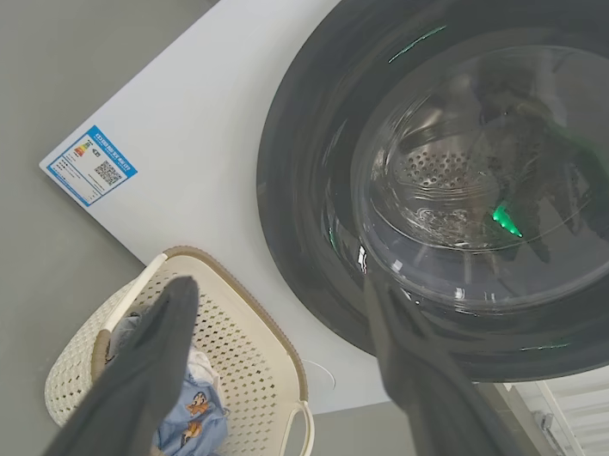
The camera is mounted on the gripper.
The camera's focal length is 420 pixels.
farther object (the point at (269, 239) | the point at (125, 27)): The point at (125, 27).
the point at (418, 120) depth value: 40.3 cm.
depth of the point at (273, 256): 46.0 cm.
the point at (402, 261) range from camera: 50.5 cm.
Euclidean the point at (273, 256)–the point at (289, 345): 16.2 cm.
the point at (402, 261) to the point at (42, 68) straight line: 52.7 cm.
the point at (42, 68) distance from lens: 54.4 cm.
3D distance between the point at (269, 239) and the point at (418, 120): 18.8 cm.
